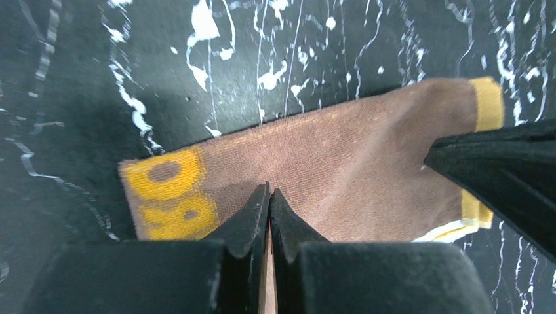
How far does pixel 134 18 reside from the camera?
0.477 feet

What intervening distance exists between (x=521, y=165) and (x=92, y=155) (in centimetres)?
20.8

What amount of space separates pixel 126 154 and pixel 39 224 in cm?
5.6

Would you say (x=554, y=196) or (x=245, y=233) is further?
(x=554, y=196)

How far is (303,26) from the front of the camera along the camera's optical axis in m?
0.175

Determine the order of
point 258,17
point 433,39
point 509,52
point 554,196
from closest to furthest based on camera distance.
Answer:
point 554,196
point 258,17
point 433,39
point 509,52

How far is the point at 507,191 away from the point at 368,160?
0.235 feet

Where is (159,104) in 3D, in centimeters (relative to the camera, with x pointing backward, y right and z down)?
(-15.5, -6.2, -3.0)

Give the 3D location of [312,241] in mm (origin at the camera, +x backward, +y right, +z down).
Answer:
(-82, 11, 24)

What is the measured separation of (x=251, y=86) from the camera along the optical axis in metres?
0.170

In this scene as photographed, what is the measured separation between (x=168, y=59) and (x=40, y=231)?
11.2 cm

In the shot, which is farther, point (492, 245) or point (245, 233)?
point (492, 245)

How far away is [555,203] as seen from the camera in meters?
0.125

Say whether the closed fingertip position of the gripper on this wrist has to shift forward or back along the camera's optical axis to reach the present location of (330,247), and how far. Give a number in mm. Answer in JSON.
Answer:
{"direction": "back", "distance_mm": 115}

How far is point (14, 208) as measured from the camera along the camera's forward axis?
0.140m

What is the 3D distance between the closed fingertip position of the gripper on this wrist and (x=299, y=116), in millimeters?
50

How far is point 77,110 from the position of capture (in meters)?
0.143

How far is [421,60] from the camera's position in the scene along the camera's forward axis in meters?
0.208

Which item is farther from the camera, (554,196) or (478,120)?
(478,120)

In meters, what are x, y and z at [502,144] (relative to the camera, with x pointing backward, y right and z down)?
(-0.134, 0.110, -0.007)

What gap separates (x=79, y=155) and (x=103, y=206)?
0.098 feet

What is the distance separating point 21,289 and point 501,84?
1.030ft

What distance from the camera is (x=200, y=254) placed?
4.1 centimetres

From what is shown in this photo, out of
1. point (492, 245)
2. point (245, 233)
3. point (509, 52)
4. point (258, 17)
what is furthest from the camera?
point (492, 245)

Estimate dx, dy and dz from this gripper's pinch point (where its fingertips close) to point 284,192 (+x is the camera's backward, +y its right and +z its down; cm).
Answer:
(-1.4, 0.9, 0.0)

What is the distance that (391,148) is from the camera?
0.610 feet

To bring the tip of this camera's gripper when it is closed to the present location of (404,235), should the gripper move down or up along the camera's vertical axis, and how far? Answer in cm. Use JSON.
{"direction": "down", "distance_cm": 3.6}
